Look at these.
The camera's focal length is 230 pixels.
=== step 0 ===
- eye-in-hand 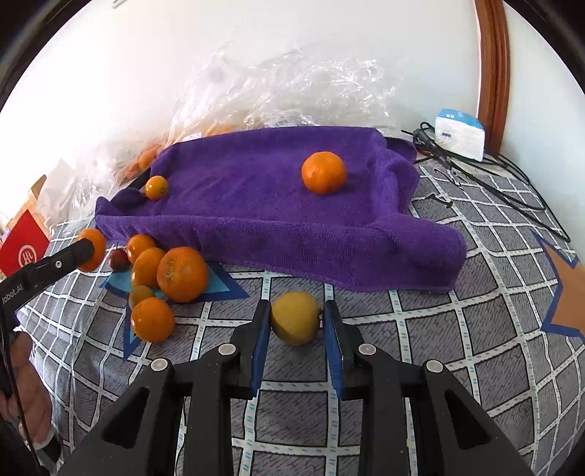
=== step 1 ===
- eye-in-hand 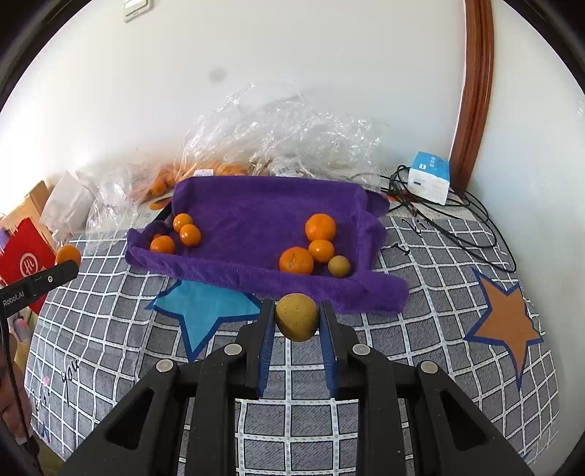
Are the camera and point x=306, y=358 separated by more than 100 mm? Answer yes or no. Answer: yes
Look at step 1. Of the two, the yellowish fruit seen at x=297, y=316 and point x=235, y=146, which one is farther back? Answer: point x=235, y=146
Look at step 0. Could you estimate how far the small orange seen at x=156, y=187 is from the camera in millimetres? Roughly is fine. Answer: 240 mm
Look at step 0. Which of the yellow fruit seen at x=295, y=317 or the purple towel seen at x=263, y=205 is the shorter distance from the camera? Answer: the yellow fruit
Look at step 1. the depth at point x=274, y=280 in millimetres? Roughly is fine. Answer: 242 mm
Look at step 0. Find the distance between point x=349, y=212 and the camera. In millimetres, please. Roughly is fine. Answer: 190 mm
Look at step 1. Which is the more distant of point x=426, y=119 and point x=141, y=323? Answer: point x=426, y=119
